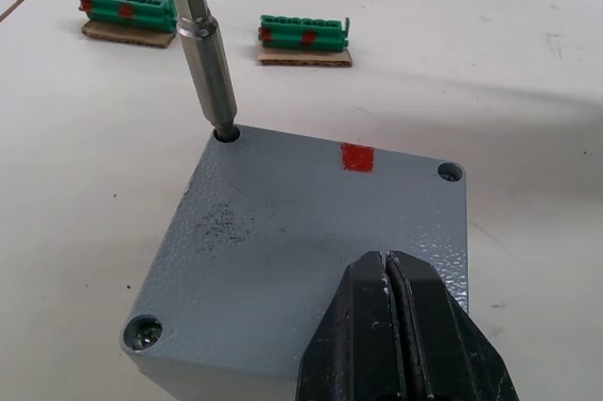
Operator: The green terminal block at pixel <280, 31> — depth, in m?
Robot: 0.219 m
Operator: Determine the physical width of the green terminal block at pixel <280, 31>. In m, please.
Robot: 0.016 m
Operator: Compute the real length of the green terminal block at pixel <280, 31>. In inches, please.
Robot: 1.8 in
